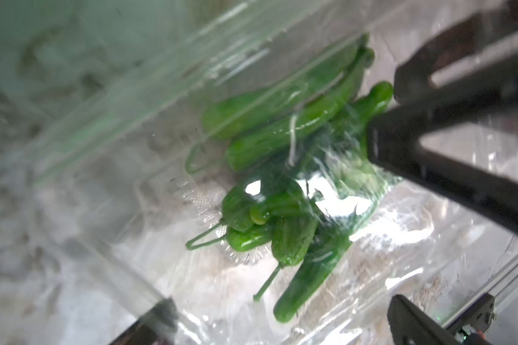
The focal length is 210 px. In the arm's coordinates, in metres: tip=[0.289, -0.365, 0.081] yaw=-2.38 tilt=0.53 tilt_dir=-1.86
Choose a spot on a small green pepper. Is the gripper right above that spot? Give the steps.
Small green pepper: at (255, 145)
Going straight down, the gripper lands at: (244, 244)
Offset right in the picture ≈ -0.002 m
Offset up in the picture ≈ 0.065 m
Picture right, in the arm's axes = (cos(yaw), sin(yaw)) = (cos(-2.38), sin(-2.38)) = (-0.724, -0.690)
Picture up, in the arm's axes = (-sin(yaw), cos(yaw)) = (0.690, -0.724)
Move = offset right × picture right + offset up × picture up = -0.002 × (-0.724, -0.690) + 0.065 × (0.690, -0.724) = (0.046, -0.046) m
Target = tip + move = (0.289, -0.365) + (0.046, -0.046) = (0.335, -0.411) m
Length of the move = √(0.046² + (-0.046)²) = 0.065 m
Lined up (within 0.02 m)? 0.065 ≥ 0.02, so no
